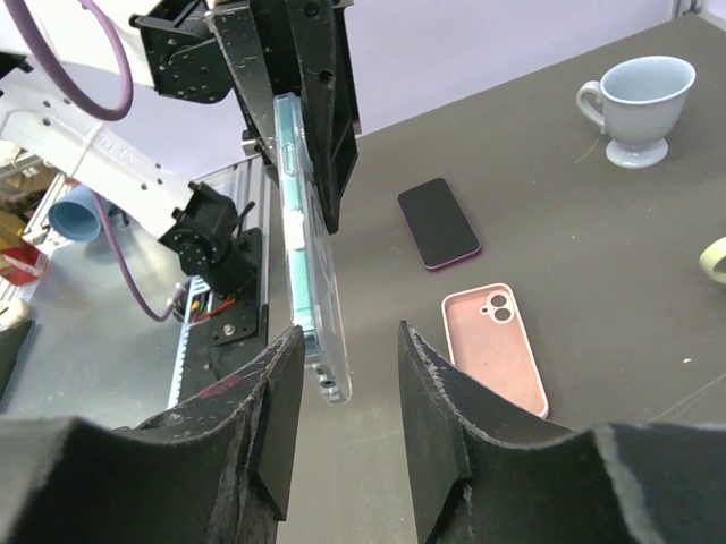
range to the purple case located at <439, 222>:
56.2 cm.
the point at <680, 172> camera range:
49.8 cm.
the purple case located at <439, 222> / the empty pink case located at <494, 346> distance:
18.6 cm.
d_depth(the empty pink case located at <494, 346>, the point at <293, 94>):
21.5 cm.
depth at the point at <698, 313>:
39.8 cm.
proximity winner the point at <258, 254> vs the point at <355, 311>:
The point at <355, 311>.
